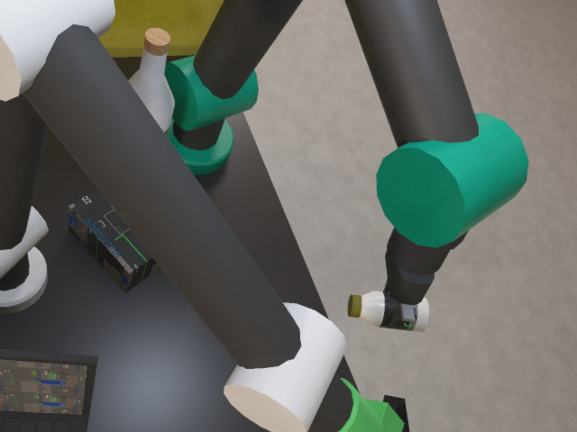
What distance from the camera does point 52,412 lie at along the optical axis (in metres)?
0.66

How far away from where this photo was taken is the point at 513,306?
1907 millimetres

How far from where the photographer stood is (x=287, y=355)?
16.36 inches

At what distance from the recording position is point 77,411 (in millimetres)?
660

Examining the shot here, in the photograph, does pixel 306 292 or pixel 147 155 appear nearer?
pixel 147 155

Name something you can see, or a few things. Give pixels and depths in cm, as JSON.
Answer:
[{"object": "box", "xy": [110, 241], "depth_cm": 74.1}, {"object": "bottle", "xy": [382, 310], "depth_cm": 70.0}]

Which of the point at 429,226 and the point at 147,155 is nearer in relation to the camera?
the point at 147,155

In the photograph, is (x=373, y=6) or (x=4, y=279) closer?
(x=373, y=6)

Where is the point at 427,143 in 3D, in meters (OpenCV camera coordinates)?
(0.132, -0.069, 0.505)

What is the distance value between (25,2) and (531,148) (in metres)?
2.46

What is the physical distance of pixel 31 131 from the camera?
15.71 inches

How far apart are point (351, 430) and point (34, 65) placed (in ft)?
1.24

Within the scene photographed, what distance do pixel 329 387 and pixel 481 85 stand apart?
238.0 centimetres

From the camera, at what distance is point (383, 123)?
216.2cm

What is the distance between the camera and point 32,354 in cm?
52.4

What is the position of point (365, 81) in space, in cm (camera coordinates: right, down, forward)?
(32.7, -57.2, 225.7)

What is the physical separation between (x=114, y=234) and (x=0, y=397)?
0.804 ft

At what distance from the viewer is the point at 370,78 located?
2.28 metres
